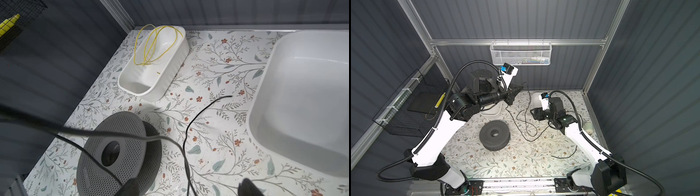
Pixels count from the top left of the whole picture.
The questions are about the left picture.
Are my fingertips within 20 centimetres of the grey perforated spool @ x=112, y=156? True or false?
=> false
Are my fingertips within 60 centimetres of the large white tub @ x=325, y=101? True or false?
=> true
